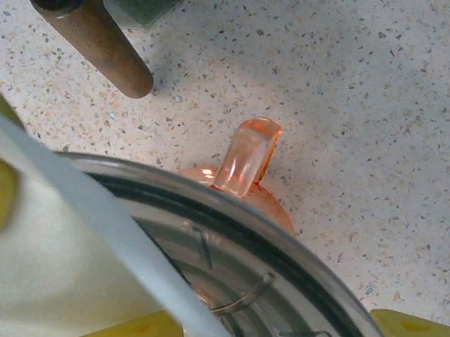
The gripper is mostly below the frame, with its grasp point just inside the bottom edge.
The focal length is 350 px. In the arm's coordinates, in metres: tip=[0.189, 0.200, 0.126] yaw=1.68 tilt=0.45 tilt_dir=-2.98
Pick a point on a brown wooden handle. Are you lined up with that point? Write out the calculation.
Brown wooden handle: pixel (93, 37)
Going straight down, the gripper lands at: (278, 254)
Offset right in the image ~ -0.069 m
Offset up in the image ~ 0.096 m
Image right, in the arm's axes = (cos(yaw), sin(yaw)) = (cos(1.68), sin(1.68)) = (-0.109, 0.994)
Image up, in the arm's axes = (-sin(yaw), cos(yaw)) = (-0.994, -0.109)
Move = offset right * image right + offset up * image up = -0.069 * (-0.109, 0.994) + 0.096 * (-0.994, -0.109) = (-0.088, -0.079) m
Target = tip + move = (0.189, 0.200) + (-0.088, -0.079) = (0.101, 0.121) m
Length of the move = sqrt((-0.088)**2 + (-0.079)**2) = 0.118 m
Lined up (within 0.02 m)? 0.118 >= 0.02, so no
